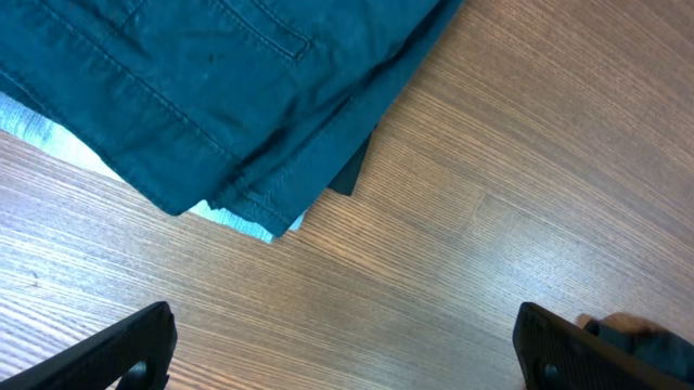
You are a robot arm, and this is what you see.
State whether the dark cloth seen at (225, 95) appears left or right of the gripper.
Left for the dark cloth seen at (225, 95).

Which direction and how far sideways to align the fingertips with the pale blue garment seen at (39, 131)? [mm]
I'd say 179 millimeters to the left.

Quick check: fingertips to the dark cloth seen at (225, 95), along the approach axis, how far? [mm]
94 millimeters ahead.

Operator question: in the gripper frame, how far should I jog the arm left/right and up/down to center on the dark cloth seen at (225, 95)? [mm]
It's 56 millimeters to the left and 43 millimeters up.

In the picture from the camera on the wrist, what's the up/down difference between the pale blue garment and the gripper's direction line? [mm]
17 millimeters up in the tool frame.

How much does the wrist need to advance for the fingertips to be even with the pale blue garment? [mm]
Around 128 millimeters forward.

